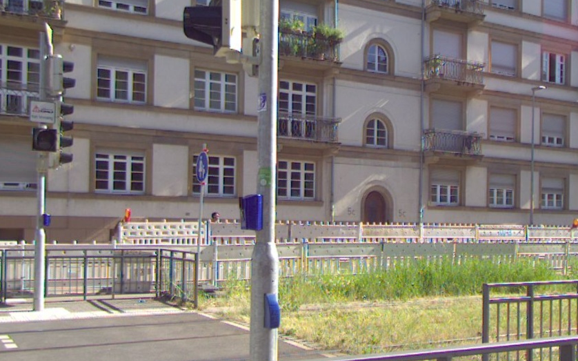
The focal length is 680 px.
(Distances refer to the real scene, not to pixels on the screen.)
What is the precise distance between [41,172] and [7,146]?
1.32 meters

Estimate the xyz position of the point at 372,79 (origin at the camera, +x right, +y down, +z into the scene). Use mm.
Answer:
(3676, -4265, 29975)

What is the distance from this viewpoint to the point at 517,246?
1854 centimetres

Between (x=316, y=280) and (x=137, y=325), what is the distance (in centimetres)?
513

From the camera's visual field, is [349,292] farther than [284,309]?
Yes

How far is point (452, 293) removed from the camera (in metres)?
14.1

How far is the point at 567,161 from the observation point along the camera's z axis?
117 ft

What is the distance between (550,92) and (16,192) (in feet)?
86.1

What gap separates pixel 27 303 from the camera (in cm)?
1163

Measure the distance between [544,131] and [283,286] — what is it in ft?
85.1

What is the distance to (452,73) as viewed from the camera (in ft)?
106

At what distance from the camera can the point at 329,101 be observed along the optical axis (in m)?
28.9

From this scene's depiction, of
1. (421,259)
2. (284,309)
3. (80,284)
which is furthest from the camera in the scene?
(421,259)

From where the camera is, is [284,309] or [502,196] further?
[502,196]

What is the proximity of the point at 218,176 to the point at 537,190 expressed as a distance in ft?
57.7

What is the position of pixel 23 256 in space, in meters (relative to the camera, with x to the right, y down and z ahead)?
(-5.58, 1.54, 14.44)

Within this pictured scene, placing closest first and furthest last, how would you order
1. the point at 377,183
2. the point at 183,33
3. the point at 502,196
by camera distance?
the point at 183,33 → the point at 377,183 → the point at 502,196

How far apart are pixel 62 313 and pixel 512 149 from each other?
27736 millimetres

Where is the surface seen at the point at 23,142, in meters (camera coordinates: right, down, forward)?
(-9.05, -1.21, 23.57)

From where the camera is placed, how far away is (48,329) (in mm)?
9198

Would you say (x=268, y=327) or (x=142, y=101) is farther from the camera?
(x=142, y=101)

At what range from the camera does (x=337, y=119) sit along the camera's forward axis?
2912 cm

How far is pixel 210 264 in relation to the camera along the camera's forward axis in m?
14.3
